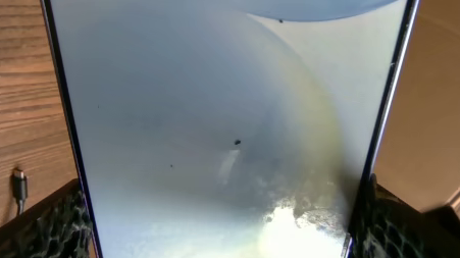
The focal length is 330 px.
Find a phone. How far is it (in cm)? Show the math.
Location: (230, 90)
Edges: (58, 79), (397, 79)
Size in the image = 397 - 58 = 339 px
Physical size ≈ 7.5 cm
Depth = focal length × physical size / size in the image = 330 × 7.5 / 339 = 7.3 cm
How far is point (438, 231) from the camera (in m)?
0.065
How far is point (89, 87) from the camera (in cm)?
7.3
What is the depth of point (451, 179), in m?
0.772
